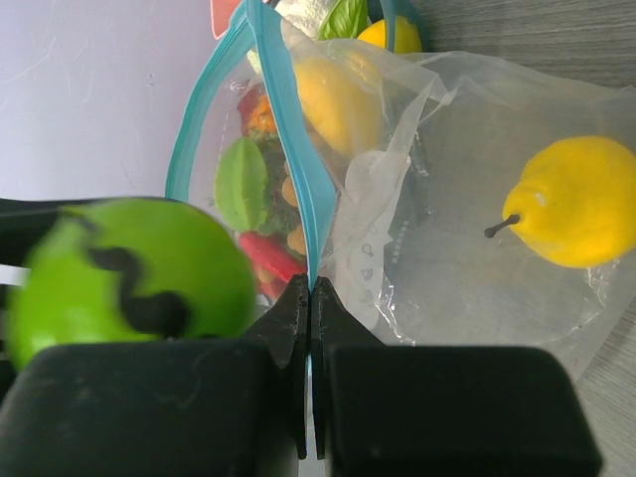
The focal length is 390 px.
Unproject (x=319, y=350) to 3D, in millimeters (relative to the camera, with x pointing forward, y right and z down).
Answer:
(80, 0, 23)

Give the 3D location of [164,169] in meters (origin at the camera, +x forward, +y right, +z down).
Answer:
(0.713, -0.285, -0.126)

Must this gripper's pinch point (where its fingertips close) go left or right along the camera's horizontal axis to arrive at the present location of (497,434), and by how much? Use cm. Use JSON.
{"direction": "right", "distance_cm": 1.7}

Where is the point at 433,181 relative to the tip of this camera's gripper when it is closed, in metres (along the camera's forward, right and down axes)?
(0.198, 0.105, -0.069)

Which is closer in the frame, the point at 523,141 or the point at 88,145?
the point at 523,141

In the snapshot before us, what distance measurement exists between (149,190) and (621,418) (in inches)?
28.30

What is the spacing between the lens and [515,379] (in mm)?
33

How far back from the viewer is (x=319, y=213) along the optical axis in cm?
13.6

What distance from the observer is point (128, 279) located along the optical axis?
112mm

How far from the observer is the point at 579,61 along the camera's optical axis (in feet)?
0.823

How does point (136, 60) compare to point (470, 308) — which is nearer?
point (470, 308)

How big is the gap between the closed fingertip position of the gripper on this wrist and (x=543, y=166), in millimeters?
171

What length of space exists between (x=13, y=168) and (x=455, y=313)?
0.673 m

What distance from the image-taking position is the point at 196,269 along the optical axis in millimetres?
125

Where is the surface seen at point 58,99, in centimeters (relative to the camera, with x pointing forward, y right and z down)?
(59.4, -40.4, -21.3)

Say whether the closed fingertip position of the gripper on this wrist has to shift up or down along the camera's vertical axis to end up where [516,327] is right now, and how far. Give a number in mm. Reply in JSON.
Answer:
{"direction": "down", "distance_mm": 55}

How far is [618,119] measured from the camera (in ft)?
0.777

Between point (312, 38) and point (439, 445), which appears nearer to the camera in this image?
point (439, 445)

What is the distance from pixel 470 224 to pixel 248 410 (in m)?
0.328

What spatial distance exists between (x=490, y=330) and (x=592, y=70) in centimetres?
20.9

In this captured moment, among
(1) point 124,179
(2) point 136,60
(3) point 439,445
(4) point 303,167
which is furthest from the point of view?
(1) point 124,179

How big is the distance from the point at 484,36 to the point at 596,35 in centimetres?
8.4

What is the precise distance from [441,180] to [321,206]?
234mm

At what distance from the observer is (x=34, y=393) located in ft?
0.106

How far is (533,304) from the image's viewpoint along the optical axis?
300 mm

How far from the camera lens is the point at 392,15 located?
11.21 inches

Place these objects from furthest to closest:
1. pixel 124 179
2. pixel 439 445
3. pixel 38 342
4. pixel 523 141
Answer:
pixel 124 179 > pixel 523 141 > pixel 38 342 > pixel 439 445
